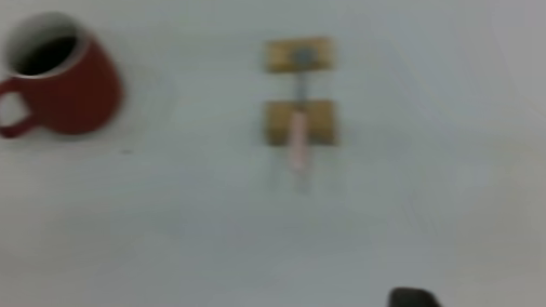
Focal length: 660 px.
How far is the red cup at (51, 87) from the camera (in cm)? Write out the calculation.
Real span ≈ 11.2 cm
Opposite edges: (47, 13), (54, 131)
Apparent span = √((54 − 47)² + (131 − 13)²) = 118 px
Depth = focal length × real span / apparent span = 660 × 11.2 / 118 = 62.6 cm
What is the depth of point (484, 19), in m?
0.658
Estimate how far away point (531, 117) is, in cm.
59.4
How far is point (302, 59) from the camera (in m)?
0.650
